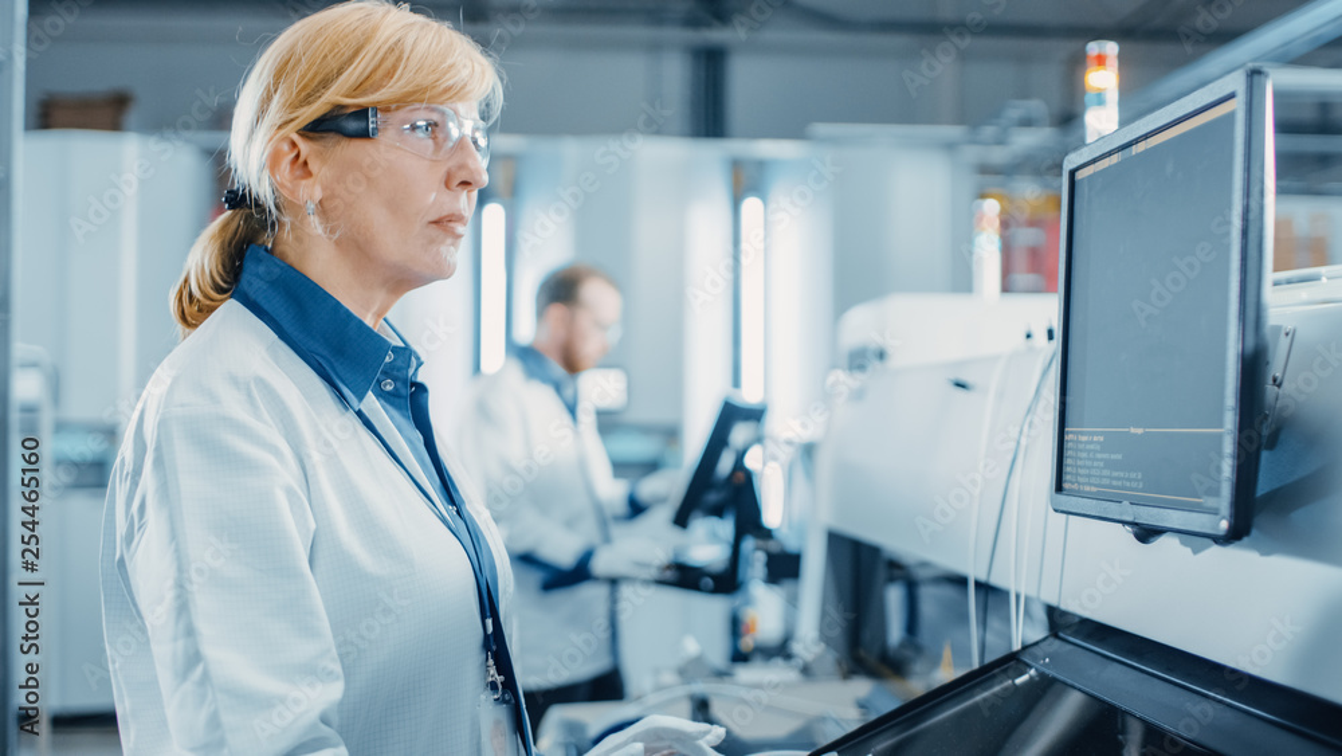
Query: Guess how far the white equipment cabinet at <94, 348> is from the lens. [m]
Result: 3.61 m.
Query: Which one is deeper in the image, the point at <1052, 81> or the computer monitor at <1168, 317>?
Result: The point at <1052, 81>.
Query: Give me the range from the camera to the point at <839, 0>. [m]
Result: 4.26 m.
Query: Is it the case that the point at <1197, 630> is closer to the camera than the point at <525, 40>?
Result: Yes.
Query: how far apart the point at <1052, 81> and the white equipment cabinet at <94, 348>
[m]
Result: 3.22 m.
